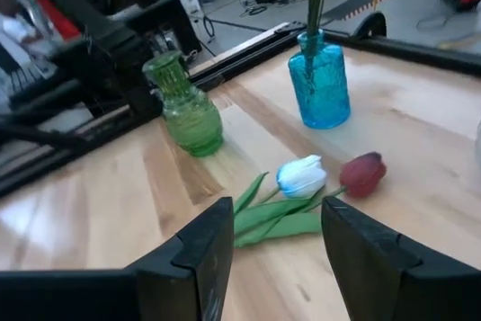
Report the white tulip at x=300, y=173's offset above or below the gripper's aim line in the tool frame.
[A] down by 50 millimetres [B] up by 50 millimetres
[A]
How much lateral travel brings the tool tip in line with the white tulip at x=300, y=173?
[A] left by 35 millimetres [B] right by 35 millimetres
[B]
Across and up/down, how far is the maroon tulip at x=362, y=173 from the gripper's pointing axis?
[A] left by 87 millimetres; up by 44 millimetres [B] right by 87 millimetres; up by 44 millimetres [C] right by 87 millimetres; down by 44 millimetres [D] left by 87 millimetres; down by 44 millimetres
[C]
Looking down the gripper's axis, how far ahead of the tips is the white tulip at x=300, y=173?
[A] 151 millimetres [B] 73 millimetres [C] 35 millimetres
[A]
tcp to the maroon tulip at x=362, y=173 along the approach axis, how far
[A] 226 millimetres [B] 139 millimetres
[B]
